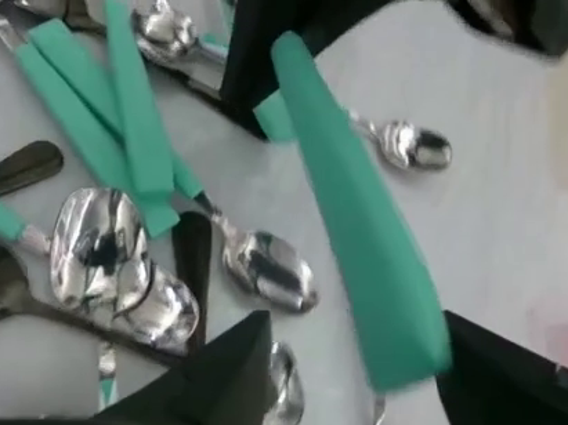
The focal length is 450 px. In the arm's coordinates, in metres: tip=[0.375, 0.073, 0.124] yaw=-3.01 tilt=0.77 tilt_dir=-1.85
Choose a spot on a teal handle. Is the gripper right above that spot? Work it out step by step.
Teal handle: pixel (391, 290)
Where the gripper would land: (348, 327)
Offset right in the picture ~ -0.003 m
Offset up in the picture ~ 0.003 m
Picture right, in the arm's axes = (cos(yaw), sin(yaw)) = (cos(-3.01), sin(-3.01)) = (-0.991, -0.131)
Picture up, in the arm's axes = (-sin(yaw), cos(yaw)) = (0.131, -0.991)
Move = offset right * picture right + offset up * picture up = -0.003 * (-0.991, -0.131) + 0.003 * (0.131, -0.991) = (0.003, -0.003) m
New position = tip + move = (0.375, 0.073) + (0.003, -0.003) = (0.378, 0.070) m
Distance to move = sqrt(0.003**2 + (-0.003)**2) = 0.004 m
Lined up (within 0.02 m)? 0.004 < 0.02, so yes
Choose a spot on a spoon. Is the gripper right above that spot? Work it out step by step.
Spoon: pixel (284, 416)
Where the gripper would land: (348, 327)
Offset right in the picture ~ 0.024 m (measured parallel to the ground, though from here the point appears left of the landing spot)
Offset up in the picture ~ -0.022 m
Picture right, in the arm's axes = (cos(yaw), sin(yaw)) = (cos(-3.01), sin(-3.01)) = (-0.991, -0.131)
Picture up, in the arm's axes = (-sin(yaw), cos(yaw)) = (0.131, -0.991)
Move = offset right * picture right + offset up * picture up = 0.024 * (-0.991, -0.131) + (-0.022) * (0.131, -0.991) = (-0.027, 0.019) m
New position = tip + move = (0.375, 0.073) + (-0.027, 0.019) = (0.348, 0.092) m
Distance to move = sqrt((-0.027)**2 + 0.019**2) = 0.033 m
Lined up (within 0.02 m)? 0.033 >= 0.02, so no
